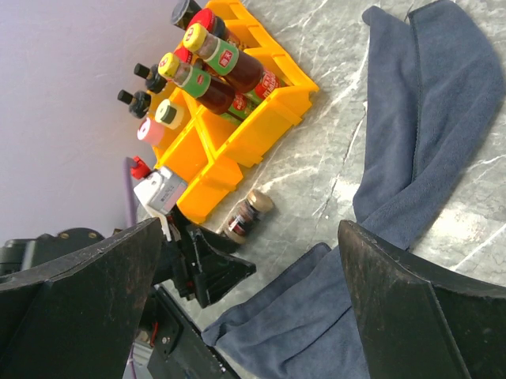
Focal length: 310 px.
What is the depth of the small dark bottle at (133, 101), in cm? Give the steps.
True size ≈ 4.6 cm
Endpoints: (129, 110), (138, 91)
Apparent size = √((138 - 129)² + (110 - 91)²) = 21 px
Depth = focal length · true size / apparent size = 310 · 4.6 / 21 = 67.9 cm
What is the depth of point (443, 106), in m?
0.329
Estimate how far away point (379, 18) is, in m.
0.405
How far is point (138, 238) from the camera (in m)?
0.124
